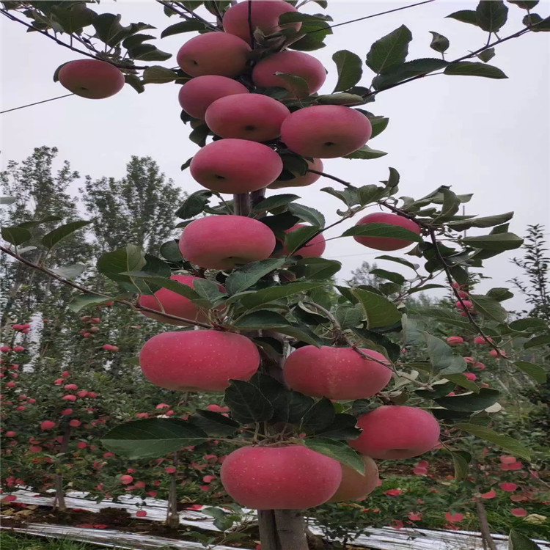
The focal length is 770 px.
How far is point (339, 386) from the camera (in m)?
0.575
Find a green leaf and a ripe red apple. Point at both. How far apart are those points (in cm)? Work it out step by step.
Green leaf: pixel (152, 438), depth ≈ 55.2 cm
Ripe red apple: pixel (280, 477), depth ≈ 53.8 cm
Offset across the image ≈ 9.5 cm
Depth offset = 55.2 − 53.8 = 1.4 cm
Distance = √(offset across the image² + depth offset²) = √(9.5² + 1.4²) = 9.6 cm
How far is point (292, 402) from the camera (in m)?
0.587
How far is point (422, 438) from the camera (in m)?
0.610
